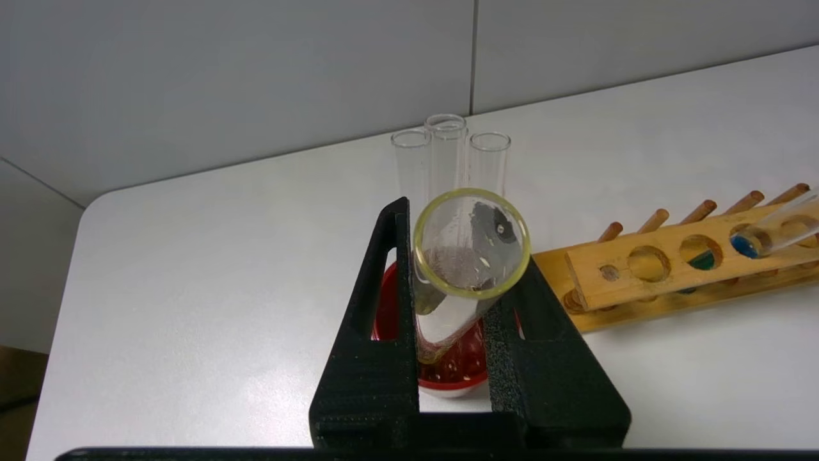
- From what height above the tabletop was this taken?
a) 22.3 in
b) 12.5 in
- b
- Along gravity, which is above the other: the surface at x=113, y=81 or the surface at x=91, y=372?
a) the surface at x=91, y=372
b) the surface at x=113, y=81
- b
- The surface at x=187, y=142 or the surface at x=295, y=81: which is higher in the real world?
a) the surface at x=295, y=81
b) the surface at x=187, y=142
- a
